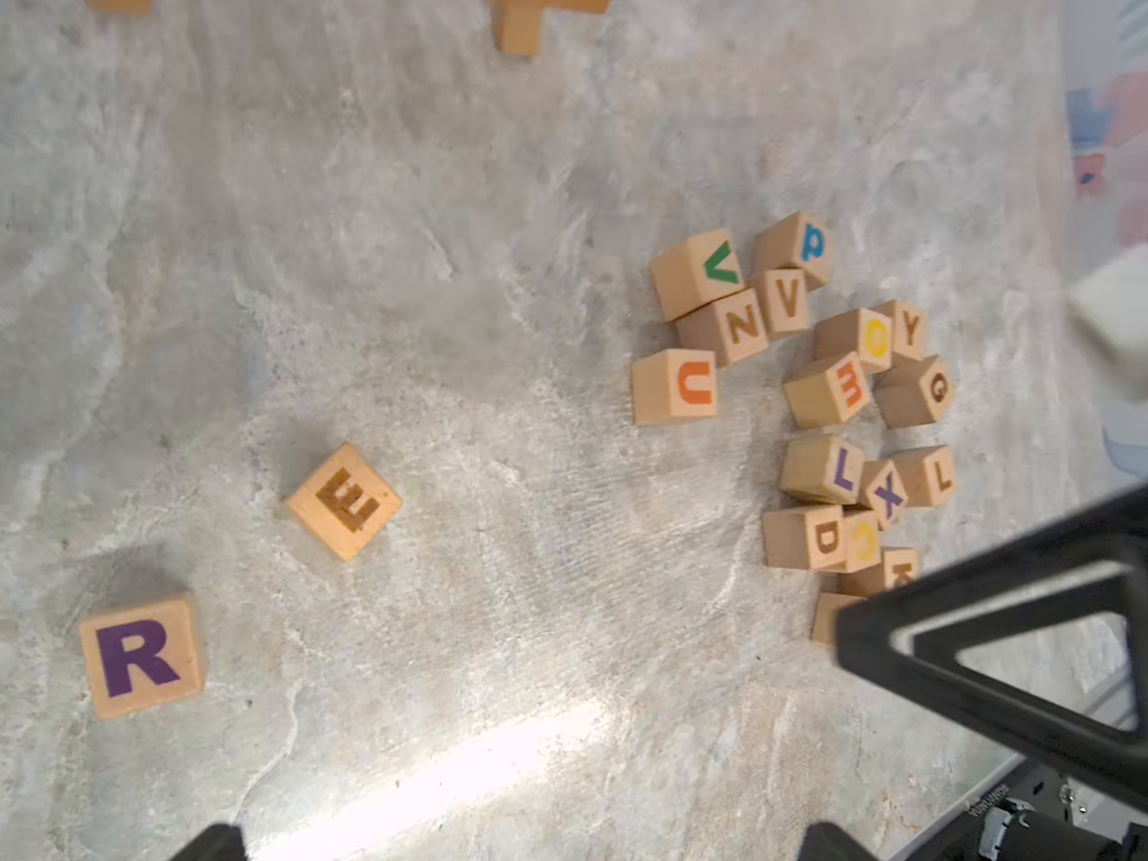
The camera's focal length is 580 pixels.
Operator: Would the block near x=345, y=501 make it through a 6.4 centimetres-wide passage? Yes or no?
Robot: yes
